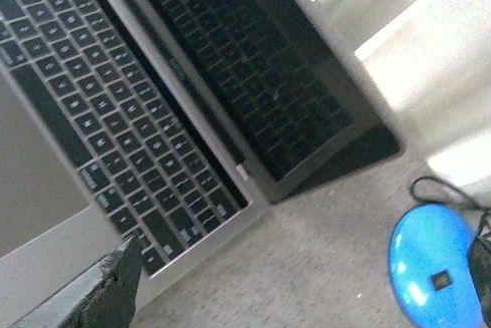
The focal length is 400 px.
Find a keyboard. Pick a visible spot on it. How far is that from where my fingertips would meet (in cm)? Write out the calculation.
Where the fingertips would meet: pixel (297, 247), depth ≈ 10.0 cm
Keyboard: pixel (106, 106), depth ≈ 32.7 cm
Ahead = object depth - fingertip depth = 32.7 - 10.0 = 22.7 cm
Right of the fingertips ≈ -13.9 cm
Down from the fingertips ≈ -6.4 cm
Straight-line distance = √(ahead² + right² + down²) = √(22.7² + (-13.9)² + (-6.4)²) = 27.4 cm
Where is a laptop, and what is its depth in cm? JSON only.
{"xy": [143, 87], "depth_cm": 34.7}
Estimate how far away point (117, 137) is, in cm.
32.2
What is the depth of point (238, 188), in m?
0.354
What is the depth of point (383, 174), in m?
0.445
